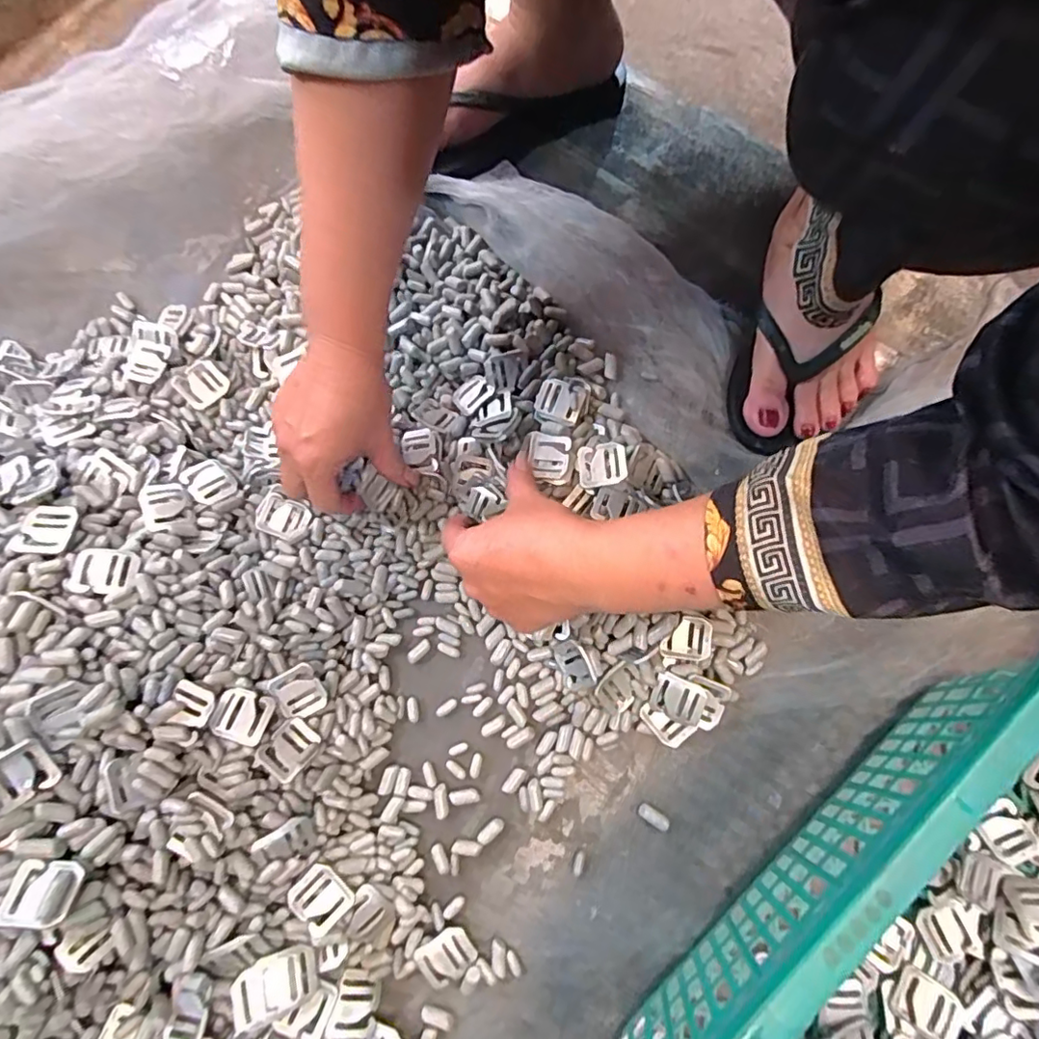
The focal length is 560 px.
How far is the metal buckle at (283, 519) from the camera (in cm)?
42.6
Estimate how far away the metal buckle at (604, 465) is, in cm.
40.4
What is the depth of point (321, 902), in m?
0.350
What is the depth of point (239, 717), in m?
0.359
